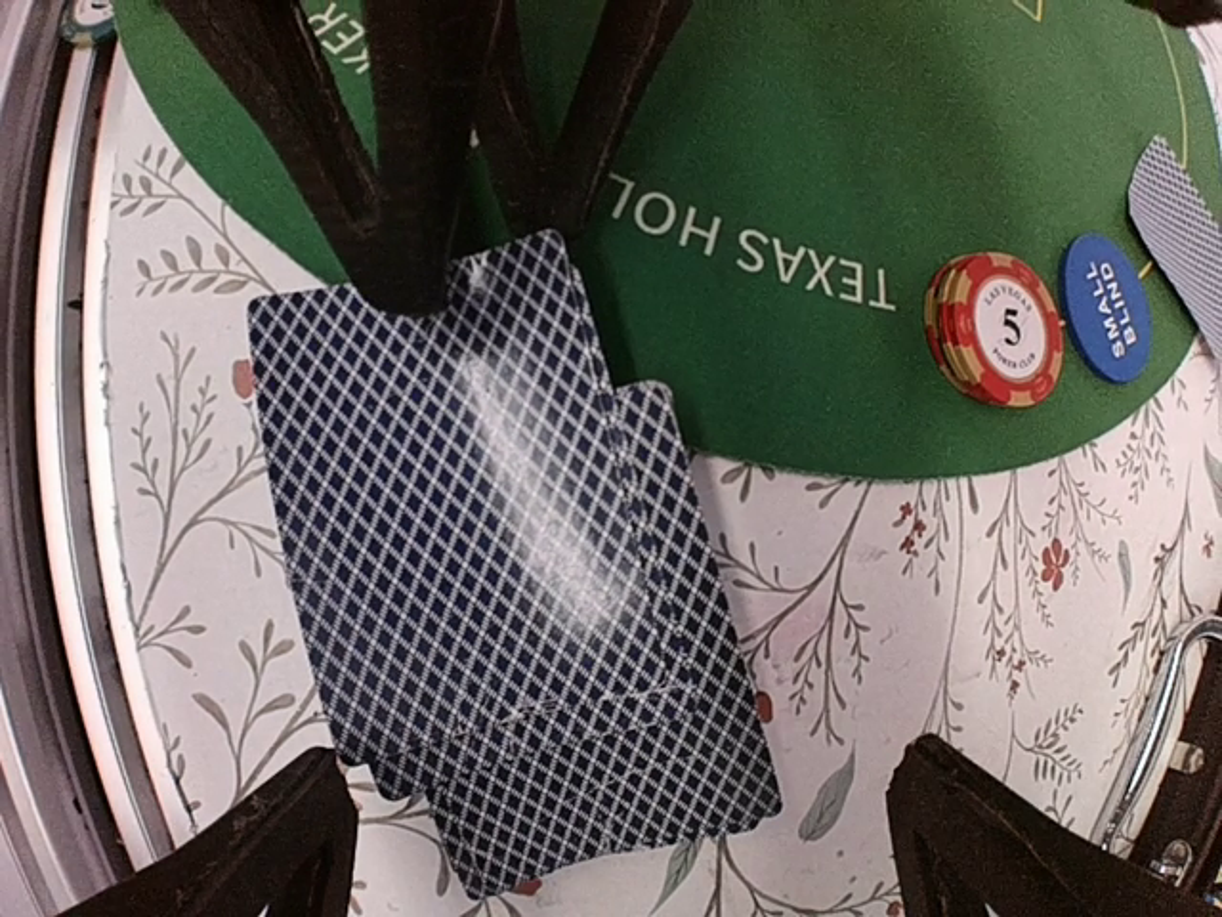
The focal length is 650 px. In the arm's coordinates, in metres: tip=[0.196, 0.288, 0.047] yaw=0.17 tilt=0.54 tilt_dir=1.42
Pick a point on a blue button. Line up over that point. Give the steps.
Blue button: pixel (1104, 304)
Going straight down, the gripper lands at: (606, 752)
Offset right in the picture: about 0.163 m
Offset up in the picture: about 0.100 m
Picture right, in the arm's axes = (cos(yaw), sin(yaw)) = (cos(0.17), sin(0.17)) = (0.986, 0.169)
Picture up, in the arm's axes = (-sin(yaw), cos(yaw)) = (-0.169, 0.986)
Move = offset right * picture right + offset up * picture up = 0.163 * (0.986, 0.169) + 0.100 * (-0.169, 0.986) = (0.144, 0.126) m
Target = tip + move = (0.196, 0.288) + (0.144, 0.126) = (0.340, 0.414) m
Length of the move = sqrt(0.144^2 + 0.126^2) = 0.191 m
Already lined up (within 0.02 m)? 0.191 >= 0.02, so no
